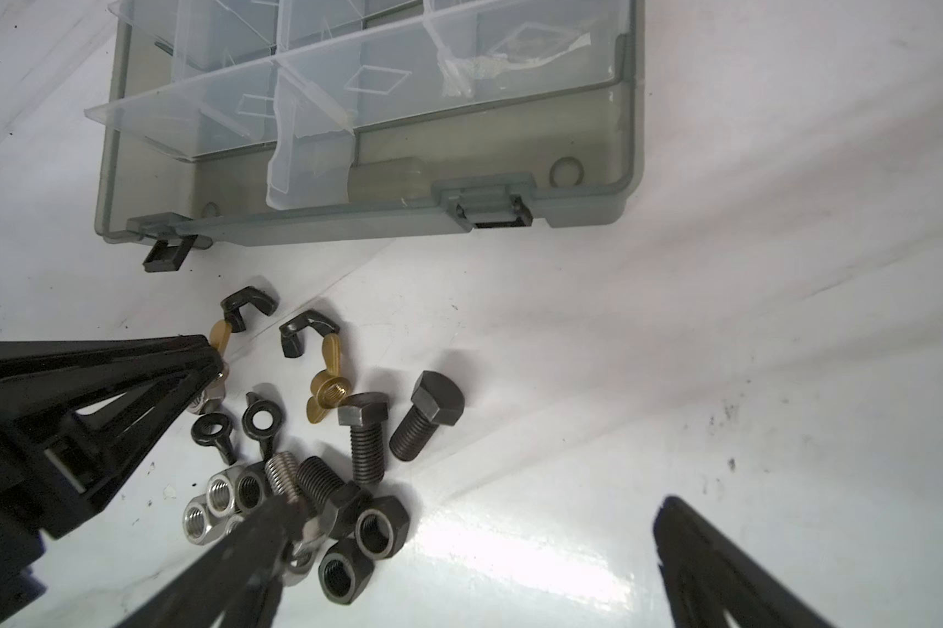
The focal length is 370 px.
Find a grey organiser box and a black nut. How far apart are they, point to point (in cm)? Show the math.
Grey organiser box: pixel (402, 152), depth ≈ 20.5 cm
Black nut: pixel (383, 524), depth ≈ 19.0 cm
Gap in the image plane ≈ 18.5 cm
Depth gap = 20.5 - 19.0 = 1.5 cm
Total distance = sqrt(gap in the image plane^2 + depth gap^2) = sqrt(18.5^2 + 1.5^2) = 18.6 cm
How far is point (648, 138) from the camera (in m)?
0.162
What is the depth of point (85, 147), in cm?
32.5
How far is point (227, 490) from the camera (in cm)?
22.5
